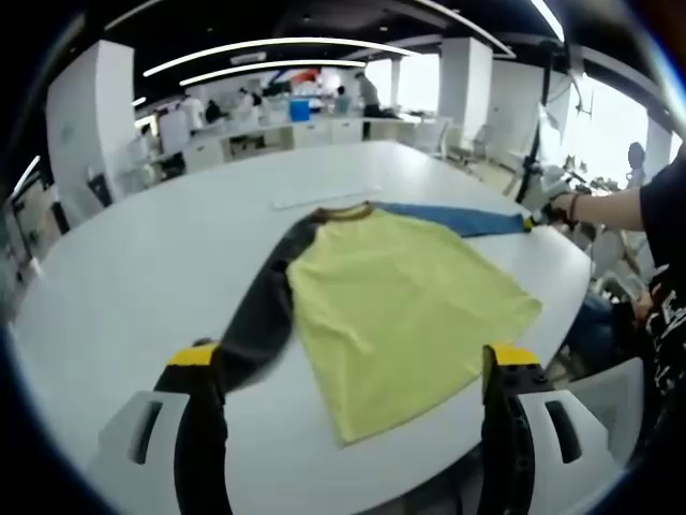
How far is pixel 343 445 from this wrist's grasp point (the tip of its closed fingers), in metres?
0.15

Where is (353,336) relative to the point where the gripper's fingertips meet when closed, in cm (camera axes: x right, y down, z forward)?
(0.4, 5.2, 14.5)

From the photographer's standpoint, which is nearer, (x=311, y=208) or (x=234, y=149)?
(x=311, y=208)

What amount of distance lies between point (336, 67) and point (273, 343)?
642.3 cm

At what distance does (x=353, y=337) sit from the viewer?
269mm

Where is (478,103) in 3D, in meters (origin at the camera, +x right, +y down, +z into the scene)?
(2.463, -2.898, 3.215)

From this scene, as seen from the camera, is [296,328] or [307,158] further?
[307,158]

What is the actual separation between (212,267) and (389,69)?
247.44 inches

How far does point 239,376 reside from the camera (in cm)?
21.4

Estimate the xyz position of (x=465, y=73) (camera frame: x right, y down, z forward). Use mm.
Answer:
(2158, -3393, 2900)

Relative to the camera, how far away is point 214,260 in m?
0.38

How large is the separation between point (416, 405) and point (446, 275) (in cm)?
21.8

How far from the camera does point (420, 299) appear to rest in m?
0.31

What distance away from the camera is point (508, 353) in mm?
79

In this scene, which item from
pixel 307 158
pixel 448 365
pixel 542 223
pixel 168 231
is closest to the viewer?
pixel 448 365

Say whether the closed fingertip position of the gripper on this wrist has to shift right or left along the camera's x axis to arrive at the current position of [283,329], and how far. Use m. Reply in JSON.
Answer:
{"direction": "left", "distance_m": 0.084}

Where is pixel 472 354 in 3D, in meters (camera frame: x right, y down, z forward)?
(0.154, 0.130, 0.242)

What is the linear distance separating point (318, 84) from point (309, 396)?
6.23 metres

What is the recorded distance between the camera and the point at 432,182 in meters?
0.69

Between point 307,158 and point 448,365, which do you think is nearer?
point 448,365

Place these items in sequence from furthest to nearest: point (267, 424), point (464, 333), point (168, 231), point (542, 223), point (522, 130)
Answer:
point (522, 130) → point (168, 231) → point (542, 223) → point (464, 333) → point (267, 424)

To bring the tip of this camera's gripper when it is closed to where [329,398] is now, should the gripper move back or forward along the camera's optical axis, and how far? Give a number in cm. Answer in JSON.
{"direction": "forward", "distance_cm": 8.4}

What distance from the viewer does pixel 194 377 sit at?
66 millimetres

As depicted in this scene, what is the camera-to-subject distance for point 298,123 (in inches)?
78.89

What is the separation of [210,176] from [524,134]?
492.9 cm

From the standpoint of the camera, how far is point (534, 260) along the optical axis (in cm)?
39.1

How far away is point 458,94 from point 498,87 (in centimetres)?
101.5
